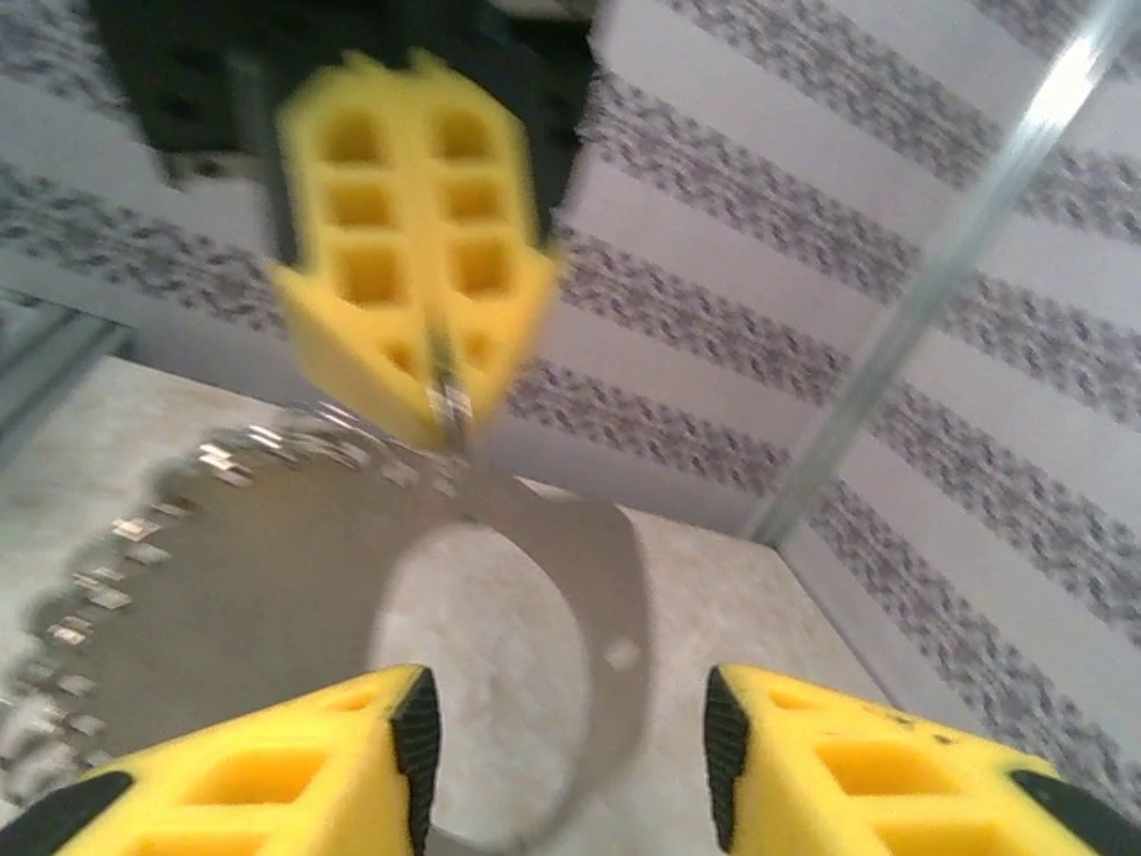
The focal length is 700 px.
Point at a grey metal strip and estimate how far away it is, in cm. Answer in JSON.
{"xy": [1102, 34], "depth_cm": 65.8}
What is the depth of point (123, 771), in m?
0.07
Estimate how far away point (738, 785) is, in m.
0.08
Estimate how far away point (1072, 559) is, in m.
0.58
